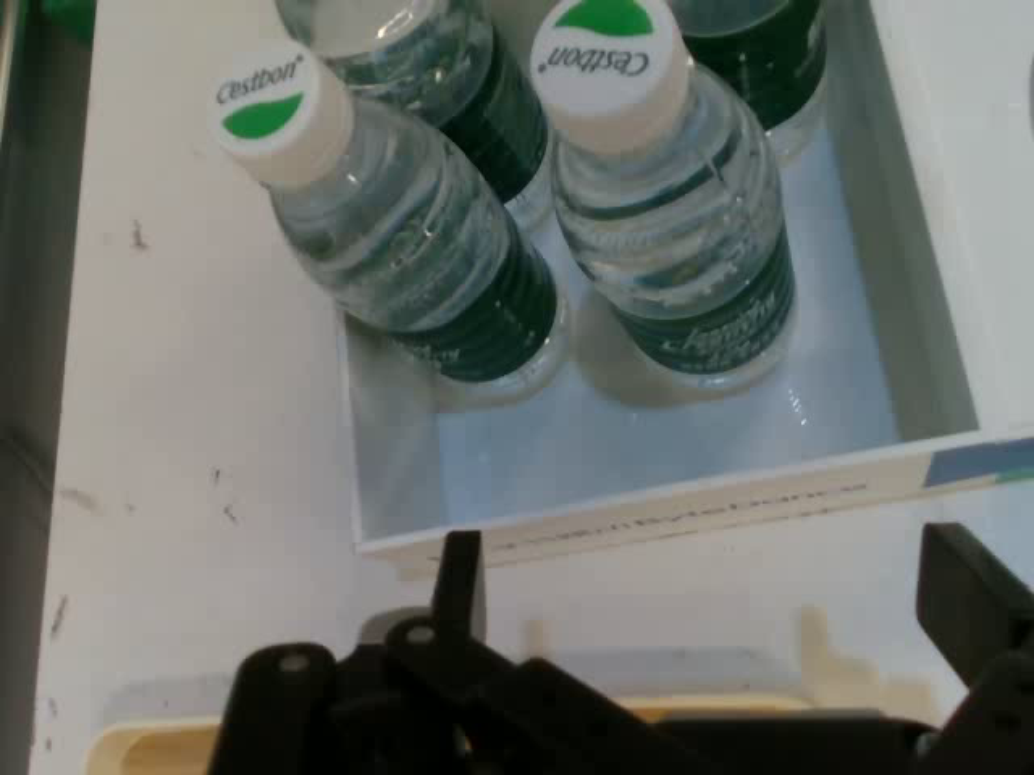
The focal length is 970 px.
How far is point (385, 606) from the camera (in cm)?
40.1
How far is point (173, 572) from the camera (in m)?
0.439
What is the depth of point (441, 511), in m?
0.394
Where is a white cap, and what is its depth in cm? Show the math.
Location: (611, 63)
Edge pixels: (533, 77), (689, 77)
Span in the image = 689 - 533 = 156 px
Actual span: about 3.2 cm
Distance from the camera = focal length * actual span / span in the image = 970 * 3.2 / 156 = 19.9 cm
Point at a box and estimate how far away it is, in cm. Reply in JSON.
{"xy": [878, 412], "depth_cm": 35.2}
